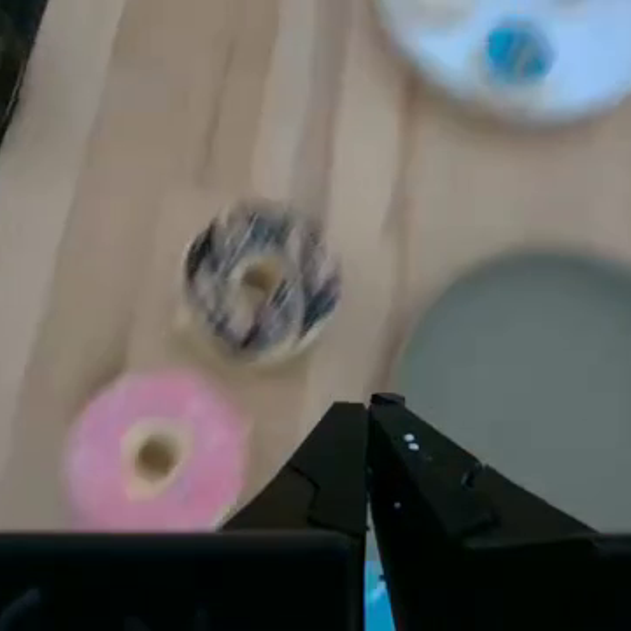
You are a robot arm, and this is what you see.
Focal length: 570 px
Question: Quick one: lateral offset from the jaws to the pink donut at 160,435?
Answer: left: 7.7 centimetres

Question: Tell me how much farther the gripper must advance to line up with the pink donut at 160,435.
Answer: 12.1 centimetres

